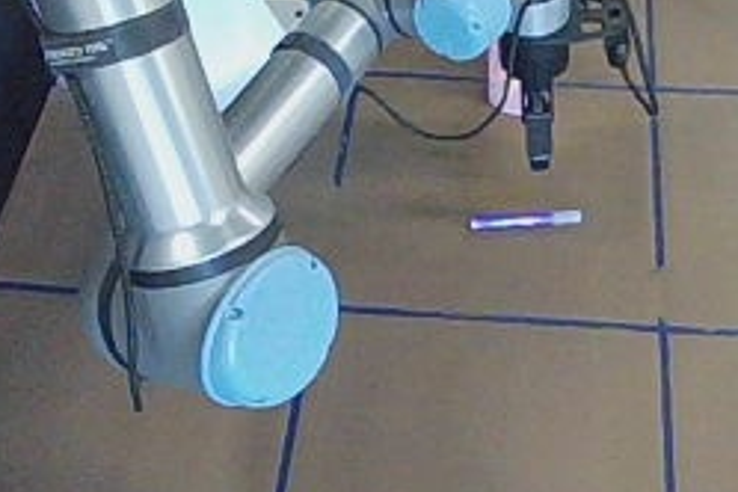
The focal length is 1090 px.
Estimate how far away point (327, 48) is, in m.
0.988
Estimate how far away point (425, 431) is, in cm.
116.0
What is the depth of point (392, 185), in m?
1.361
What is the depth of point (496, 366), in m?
1.209
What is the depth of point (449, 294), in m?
1.263
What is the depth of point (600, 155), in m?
1.395
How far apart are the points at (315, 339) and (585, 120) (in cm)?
75.0
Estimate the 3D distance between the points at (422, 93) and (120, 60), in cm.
82.0
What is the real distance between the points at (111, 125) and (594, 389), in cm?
64.5
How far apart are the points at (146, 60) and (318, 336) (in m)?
0.226
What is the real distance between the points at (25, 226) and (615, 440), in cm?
74.7
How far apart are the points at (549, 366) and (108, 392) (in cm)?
48.3
